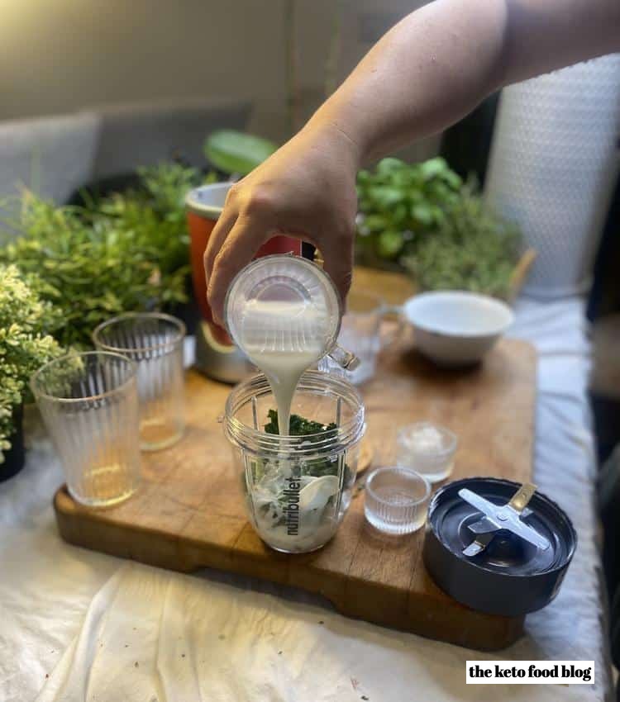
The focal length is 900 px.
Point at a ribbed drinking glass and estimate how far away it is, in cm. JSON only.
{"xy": [92, 424], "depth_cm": 66.0}
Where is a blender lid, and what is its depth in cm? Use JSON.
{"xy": [503, 527], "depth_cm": 59.3}
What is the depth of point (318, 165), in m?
0.57
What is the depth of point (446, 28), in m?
0.61
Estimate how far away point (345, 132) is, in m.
0.58
